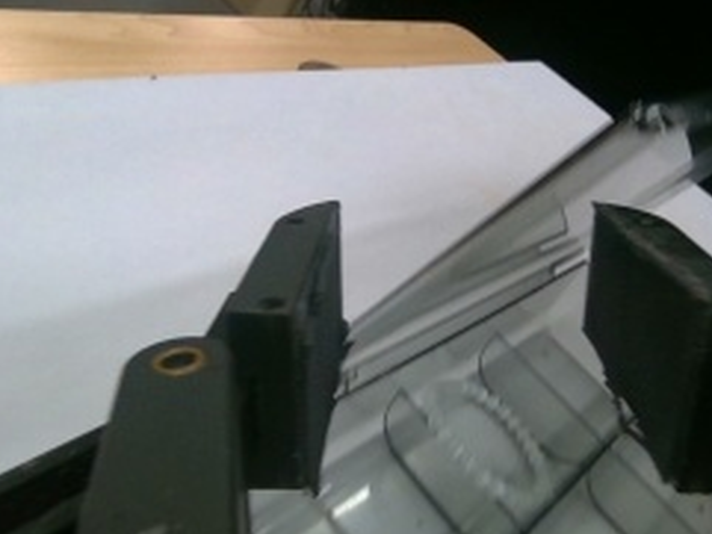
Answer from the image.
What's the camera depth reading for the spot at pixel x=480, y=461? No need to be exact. 9 inches
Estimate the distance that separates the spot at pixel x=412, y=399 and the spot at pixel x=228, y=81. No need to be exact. 9 inches
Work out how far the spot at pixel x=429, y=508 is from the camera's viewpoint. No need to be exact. 9 inches
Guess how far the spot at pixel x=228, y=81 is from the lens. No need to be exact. 15 inches
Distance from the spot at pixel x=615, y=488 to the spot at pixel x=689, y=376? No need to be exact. 8 inches
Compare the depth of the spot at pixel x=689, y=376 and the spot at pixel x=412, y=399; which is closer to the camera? the spot at pixel x=689, y=376
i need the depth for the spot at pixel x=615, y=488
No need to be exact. 10 inches
